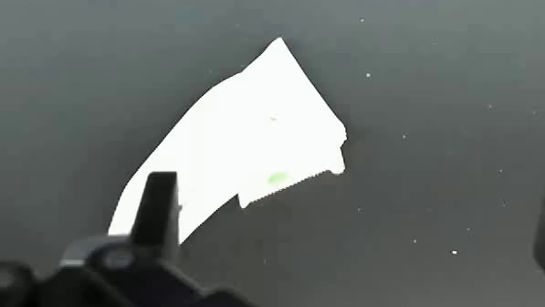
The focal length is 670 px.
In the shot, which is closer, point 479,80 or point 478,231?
point 479,80

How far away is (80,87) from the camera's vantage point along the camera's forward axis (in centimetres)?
51.4

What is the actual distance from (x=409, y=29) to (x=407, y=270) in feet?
0.69

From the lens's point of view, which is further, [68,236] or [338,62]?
[68,236]

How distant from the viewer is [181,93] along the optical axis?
1.707ft

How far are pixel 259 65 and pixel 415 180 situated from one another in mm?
162

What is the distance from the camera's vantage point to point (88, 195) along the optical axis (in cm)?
54.7

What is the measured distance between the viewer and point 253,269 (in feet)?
1.91

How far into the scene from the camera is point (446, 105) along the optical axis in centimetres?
53.6

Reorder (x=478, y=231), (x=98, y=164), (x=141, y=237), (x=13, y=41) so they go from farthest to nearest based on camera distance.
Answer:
1. (x=478, y=231)
2. (x=98, y=164)
3. (x=13, y=41)
4. (x=141, y=237)

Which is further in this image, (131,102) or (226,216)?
(226,216)

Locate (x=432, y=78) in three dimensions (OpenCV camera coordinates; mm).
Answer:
(124, -59, 527)

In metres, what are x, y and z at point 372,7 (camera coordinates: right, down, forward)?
(0.075, -0.110, 0.505)

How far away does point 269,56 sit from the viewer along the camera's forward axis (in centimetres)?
51.1

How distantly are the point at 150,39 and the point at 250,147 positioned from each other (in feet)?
0.38

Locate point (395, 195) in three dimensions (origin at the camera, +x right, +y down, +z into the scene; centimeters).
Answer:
(10.1, 3.4, 56.2)

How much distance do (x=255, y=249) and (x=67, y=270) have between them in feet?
1.51

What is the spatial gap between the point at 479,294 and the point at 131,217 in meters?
0.31

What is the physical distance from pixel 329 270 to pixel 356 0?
232 millimetres

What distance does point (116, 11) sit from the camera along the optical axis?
494 mm

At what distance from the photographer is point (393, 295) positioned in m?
0.60

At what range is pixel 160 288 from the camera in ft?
0.35

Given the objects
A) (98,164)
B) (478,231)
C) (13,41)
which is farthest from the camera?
(478,231)
